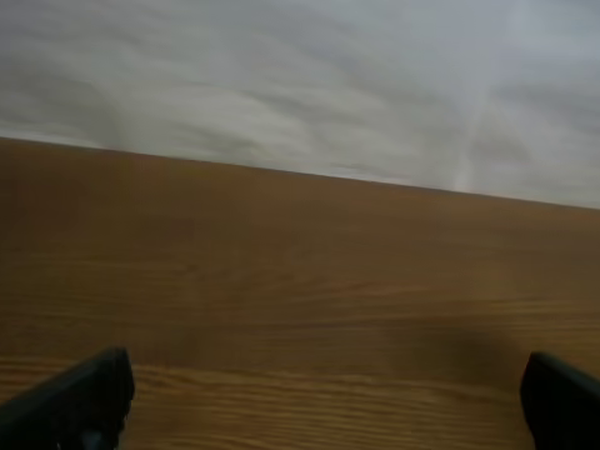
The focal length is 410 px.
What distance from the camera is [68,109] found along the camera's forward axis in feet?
1.96

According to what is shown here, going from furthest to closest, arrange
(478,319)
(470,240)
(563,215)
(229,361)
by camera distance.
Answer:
(563,215) → (470,240) → (478,319) → (229,361)

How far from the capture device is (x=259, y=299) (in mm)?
376

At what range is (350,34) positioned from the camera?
0.54 metres

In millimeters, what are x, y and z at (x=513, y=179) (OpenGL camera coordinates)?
(347, 74, -638)

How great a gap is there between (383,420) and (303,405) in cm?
5.7

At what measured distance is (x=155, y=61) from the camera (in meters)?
0.56

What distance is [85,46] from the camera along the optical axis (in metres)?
0.56

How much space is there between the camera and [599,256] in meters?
0.52

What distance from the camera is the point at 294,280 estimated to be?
40.4cm

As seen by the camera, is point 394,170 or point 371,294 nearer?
point 371,294

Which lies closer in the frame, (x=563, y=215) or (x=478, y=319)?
(x=478, y=319)

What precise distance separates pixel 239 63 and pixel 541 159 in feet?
1.59

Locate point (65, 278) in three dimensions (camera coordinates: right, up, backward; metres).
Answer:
(-0.210, -0.048, -0.374)

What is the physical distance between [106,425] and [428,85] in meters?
0.58

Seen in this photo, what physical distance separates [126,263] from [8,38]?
0.39 meters

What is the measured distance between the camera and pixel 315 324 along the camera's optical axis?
0.35 meters

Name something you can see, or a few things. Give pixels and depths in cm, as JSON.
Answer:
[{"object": "pale wall", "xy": [331, 86], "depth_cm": 57.7}]
